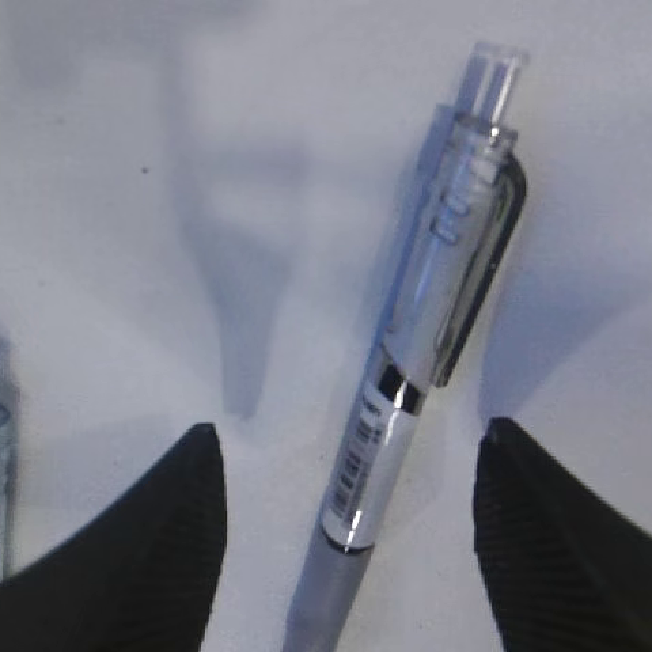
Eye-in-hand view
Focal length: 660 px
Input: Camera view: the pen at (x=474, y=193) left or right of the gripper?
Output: Confirmed: right.
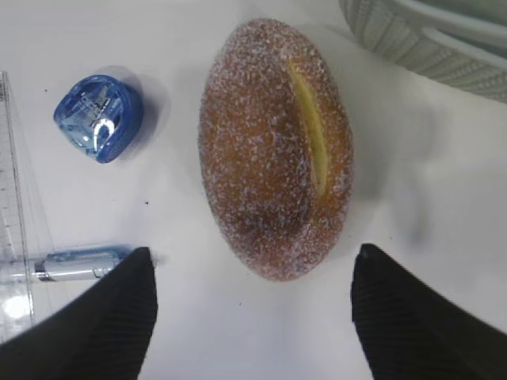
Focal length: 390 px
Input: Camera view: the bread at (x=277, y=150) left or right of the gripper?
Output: Confirmed: right.
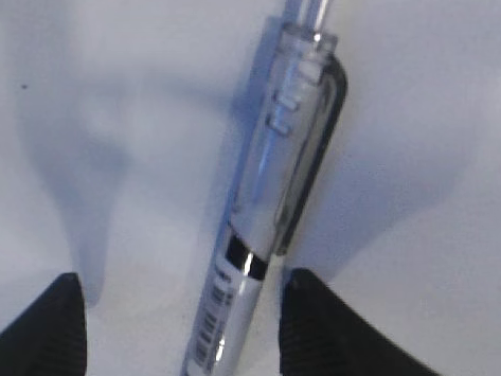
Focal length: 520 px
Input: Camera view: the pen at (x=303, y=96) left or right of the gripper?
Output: Confirmed: right.
